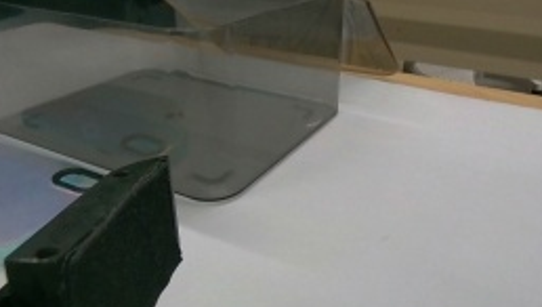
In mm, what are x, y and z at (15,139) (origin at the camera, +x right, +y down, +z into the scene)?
(-179, -10, 347)

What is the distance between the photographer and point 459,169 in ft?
0.935

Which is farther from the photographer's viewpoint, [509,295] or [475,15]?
[475,15]

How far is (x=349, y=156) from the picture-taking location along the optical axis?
1.006 feet

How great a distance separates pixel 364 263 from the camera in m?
0.214

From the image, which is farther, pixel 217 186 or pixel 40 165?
pixel 40 165

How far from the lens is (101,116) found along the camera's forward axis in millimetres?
278

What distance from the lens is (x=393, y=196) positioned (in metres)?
0.262

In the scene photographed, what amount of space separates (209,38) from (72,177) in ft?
0.451

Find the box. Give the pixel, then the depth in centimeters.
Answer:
(146, 64), 23.9 centimeters

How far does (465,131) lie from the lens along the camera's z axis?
0.331 m

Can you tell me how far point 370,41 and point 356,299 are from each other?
28.3cm

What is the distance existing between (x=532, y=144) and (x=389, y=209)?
0.140 m

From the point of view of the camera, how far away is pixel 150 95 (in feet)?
0.813

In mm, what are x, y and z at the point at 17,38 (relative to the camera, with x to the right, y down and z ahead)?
(-149, -68, 289)

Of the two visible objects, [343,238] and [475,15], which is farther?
[475,15]

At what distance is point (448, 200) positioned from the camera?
25.5 centimetres

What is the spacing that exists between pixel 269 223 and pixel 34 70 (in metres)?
0.174
